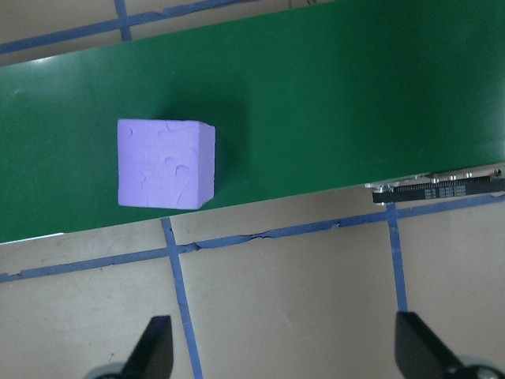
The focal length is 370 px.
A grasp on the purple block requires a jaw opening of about 2.9 inches.
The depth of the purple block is 10.1 inches.
